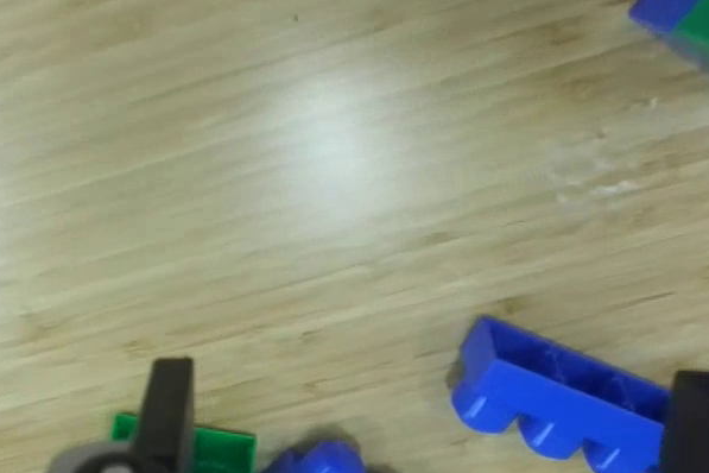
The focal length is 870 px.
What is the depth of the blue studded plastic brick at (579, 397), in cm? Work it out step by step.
True size ≈ 4.5 cm
Edge pixels: (556, 458), (594, 359)
Size in the image = sqrt((594 - 556)^2 + (458 - 359)^2) = 106 px
Distance = focal length * true size / size in the image = 870 * 4.5 / 106 = 36.9 cm
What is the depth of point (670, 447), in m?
0.160
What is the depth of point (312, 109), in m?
0.326
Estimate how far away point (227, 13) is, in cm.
31.2
